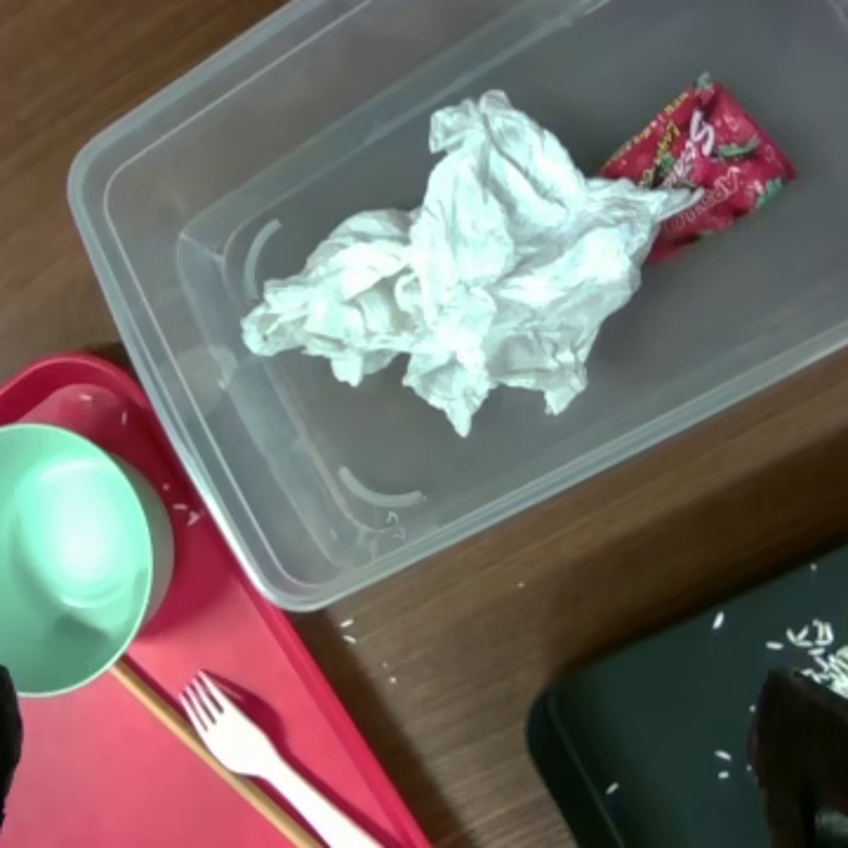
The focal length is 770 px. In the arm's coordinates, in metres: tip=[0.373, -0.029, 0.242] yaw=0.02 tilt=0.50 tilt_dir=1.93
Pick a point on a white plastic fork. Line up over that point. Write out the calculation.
White plastic fork: pixel (236, 740)
Going straight down, the gripper lands at: (486, 525)
Gap right in the image ≈ -0.115 m
Gap up in the image ≈ -0.103 m
Image right, in the arm's axes = (cos(yaw), sin(yaw)) = (cos(0.02), sin(0.02)) = (1.000, 0.020)
Image up, in the arm's axes = (-sin(yaw), cos(yaw)) = (-0.020, 1.000)
Move = gap right × image right + gap up × image up = -0.115 × (1.000, 0.020) + (-0.103) × (-0.020, 1.000) = (-0.113, -0.105) m
Target = tip + move = (0.373, -0.029) + (-0.113, -0.105) = (0.260, -0.134) m
Distance to move = √((-0.113)² + (-0.105)²) = 0.154 m
Already lined up (within 0.02 m)? 0.154 ≥ 0.02, so no
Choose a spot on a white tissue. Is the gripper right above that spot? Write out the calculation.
White tissue: pixel (477, 281)
Going straight down, the gripper lands at: (486, 525)
Gap right in the image ≈ -0.002 m
Gap up in the image ≈ 0.101 m
Image right, in the arm's axes = (cos(yaw), sin(yaw)) = (cos(0.02), sin(0.02)) = (1.000, 0.020)
Image up, in the arm's axes = (-sin(yaw), cos(yaw)) = (-0.020, 1.000)
Move = gap right × image right + gap up × image up = -0.002 × (1.000, 0.020) + 0.101 × (-0.020, 1.000) = (-0.004, 0.101) m
Target = tip + move = (0.373, -0.029) + (-0.004, 0.101) = (0.369, 0.072) m
Distance to move = √((-0.004)² + 0.101²) = 0.101 m
Lined up (within 0.02 m)? 0.101 ≥ 0.02, so no
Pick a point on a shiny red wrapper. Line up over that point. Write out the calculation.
Shiny red wrapper: pixel (703, 149)
Going straight down, the gripper lands at: (486, 525)
Gap right in the image ≈ 0.087 m
Gap up in the image ≈ 0.156 m
Image right, in the arm's axes = (cos(yaw), sin(yaw)) = (cos(0.02), sin(0.02)) = (1.000, 0.020)
Image up, in the arm's axes = (-sin(yaw), cos(yaw)) = (-0.020, 1.000)
Move = gap right × image right + gap up × image up = 0.087 × (1.000, 0.020) + 0.156 × (-0.020, 1.000) = (0.084, 0.158) m
Target = tip + move = (0.373, -0.029) + (0.084, 0.158) = (0.457, 0.129) m
Distance to move = √(0.084² + 0.158²) = 0.179 m
Already lined up (within 0.02 m)? 0.179 ≥ 0.02, so no
